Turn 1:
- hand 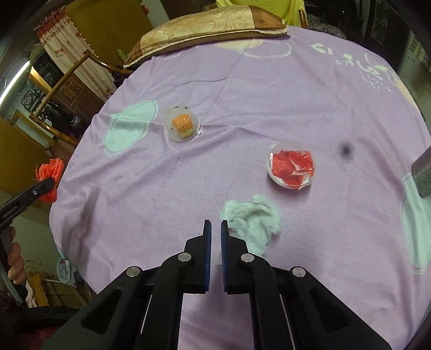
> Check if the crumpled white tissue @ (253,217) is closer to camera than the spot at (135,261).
yep
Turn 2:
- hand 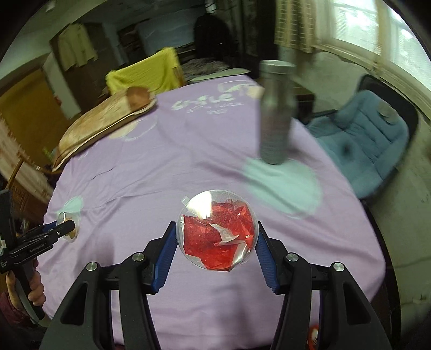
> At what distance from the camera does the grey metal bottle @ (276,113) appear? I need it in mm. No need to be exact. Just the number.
255
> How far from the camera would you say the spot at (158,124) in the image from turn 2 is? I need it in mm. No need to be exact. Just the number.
533
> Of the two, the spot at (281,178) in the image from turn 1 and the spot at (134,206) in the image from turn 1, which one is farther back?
spot at (134,206) in the image from turn 1
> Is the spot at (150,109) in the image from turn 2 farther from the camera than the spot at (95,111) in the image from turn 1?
nope
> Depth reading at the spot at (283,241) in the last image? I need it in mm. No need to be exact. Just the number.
242
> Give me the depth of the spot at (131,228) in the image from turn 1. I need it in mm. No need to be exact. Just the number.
212
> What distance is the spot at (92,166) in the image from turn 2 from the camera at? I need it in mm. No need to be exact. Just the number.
473
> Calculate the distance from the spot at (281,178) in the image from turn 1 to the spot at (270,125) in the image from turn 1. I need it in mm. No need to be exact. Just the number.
98
